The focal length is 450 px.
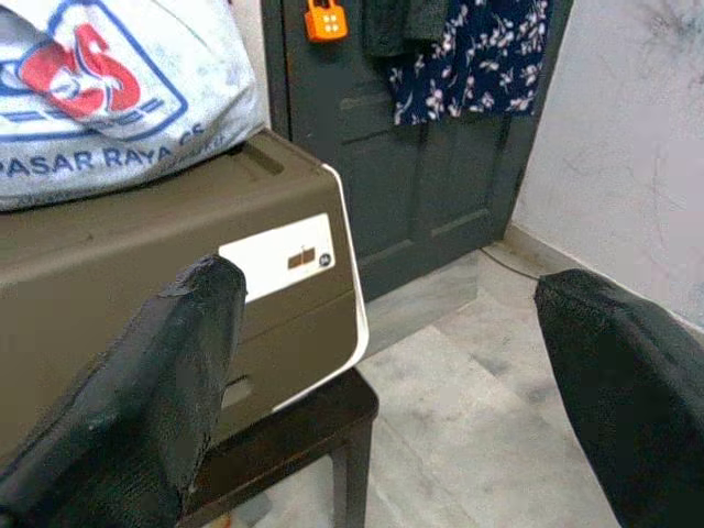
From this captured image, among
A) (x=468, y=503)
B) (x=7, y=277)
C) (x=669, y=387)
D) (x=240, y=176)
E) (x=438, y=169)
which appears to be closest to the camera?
(x=669, y=387)

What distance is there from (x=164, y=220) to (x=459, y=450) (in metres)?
0.817

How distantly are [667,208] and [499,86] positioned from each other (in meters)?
0.500

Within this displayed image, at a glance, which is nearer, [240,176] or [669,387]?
[669,387]

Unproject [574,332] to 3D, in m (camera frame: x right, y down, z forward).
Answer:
(0.042, 0.014, 0.085)

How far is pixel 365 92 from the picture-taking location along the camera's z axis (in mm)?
884

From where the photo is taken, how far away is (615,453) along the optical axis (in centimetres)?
7.3

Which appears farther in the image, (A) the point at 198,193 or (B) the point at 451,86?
(B) the point at 451,86

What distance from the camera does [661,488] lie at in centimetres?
6.4

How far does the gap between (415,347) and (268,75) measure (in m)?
0.709

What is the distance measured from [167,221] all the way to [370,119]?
0.683 meters

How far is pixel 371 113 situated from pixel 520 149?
566 millimetres

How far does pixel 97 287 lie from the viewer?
28.8 centimetres

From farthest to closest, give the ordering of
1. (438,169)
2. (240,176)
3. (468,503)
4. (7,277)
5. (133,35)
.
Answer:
(438,169), (468,503), (240,176), (133,35), (7,277)

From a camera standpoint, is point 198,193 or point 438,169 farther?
point 438,169

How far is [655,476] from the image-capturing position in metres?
0.065

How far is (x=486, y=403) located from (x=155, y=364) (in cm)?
104.1

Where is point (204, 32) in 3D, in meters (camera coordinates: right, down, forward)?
(-0.130, -0.198, 0.386)

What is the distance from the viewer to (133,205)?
0.364 metres

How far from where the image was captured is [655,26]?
0.968 metres

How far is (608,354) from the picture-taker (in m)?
0.074

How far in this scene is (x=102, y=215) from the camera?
0.348 m

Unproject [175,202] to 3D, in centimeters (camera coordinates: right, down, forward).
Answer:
(-14.5, -4.6, 36.4)
